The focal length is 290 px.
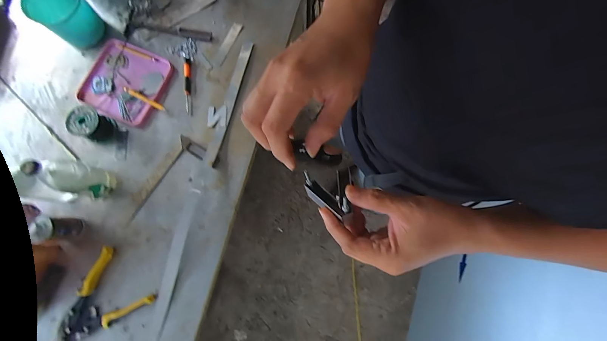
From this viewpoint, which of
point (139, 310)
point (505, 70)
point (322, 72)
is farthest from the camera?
point (139, 310)

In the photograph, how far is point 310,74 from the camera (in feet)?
0.747

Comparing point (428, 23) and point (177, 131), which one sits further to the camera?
point (177, 131)

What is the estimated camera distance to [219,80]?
0.716 m

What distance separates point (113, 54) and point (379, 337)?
1.448m

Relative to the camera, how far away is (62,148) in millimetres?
687

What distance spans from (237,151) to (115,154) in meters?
0.295

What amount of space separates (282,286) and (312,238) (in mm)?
256

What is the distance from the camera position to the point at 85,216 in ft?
2.140

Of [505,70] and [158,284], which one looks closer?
[505,70]

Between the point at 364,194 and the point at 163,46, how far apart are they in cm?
69.9

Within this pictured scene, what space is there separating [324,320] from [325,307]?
0.180 ft

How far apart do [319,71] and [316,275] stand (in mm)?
1248

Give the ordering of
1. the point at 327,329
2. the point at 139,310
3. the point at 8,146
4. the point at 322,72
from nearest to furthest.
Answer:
the point at 322,72, the point at 139,310, the point at 8,146, the point at 327,329

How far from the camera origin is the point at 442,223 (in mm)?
269

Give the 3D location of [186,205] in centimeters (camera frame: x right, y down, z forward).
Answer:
(-26.8, 8.0, 65.6)

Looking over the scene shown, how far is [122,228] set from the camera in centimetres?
64.0

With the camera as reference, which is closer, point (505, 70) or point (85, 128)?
point (505, 70)

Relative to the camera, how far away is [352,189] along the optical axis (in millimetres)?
288

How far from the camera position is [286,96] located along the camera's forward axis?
0.754 ft

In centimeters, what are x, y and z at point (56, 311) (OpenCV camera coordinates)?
(-53.6, 30.7, 62.4)

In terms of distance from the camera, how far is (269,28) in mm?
753

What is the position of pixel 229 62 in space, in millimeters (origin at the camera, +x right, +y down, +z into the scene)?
(-186, -275, 727)
